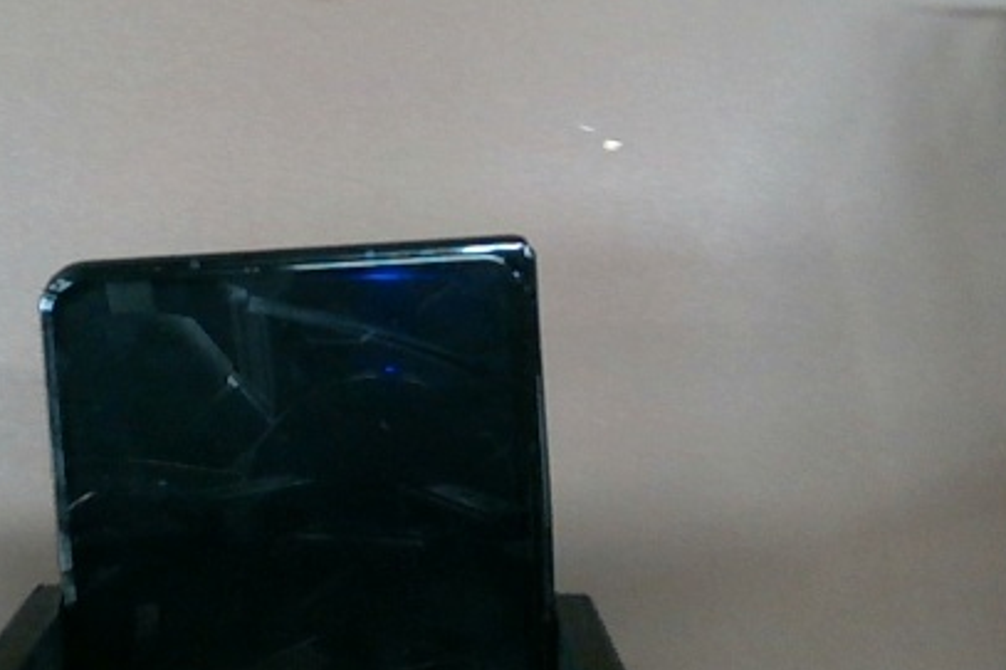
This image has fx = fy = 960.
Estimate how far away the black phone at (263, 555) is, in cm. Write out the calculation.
Real size ≈ 6.8 cm
Opposite edges: (62, 567), (550, 539)
Size in pixels = √((550 − 62)² + (567 − 539)²) = 489 px
Depth = focal length × real size / size in pixels = 960 × 6.8 / 489 = 13.3 cm
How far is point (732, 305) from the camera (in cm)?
25.2
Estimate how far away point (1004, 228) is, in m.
0.293
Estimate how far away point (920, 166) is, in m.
0.284
